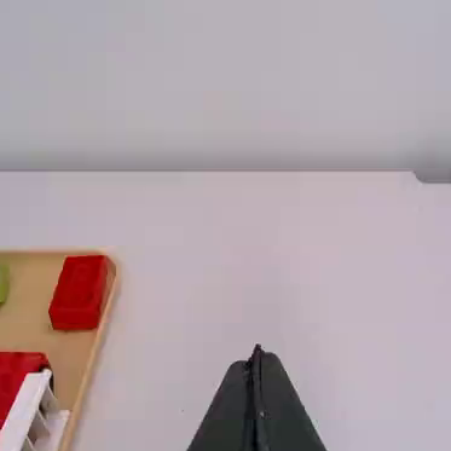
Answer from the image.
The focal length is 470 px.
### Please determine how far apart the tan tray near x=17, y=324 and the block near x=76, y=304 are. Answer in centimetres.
5.3 centimetres

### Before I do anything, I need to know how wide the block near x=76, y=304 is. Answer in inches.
1.4 inches

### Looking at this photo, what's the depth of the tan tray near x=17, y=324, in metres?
0.352 metres

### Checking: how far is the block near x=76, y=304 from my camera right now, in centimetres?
34.2 centimetres

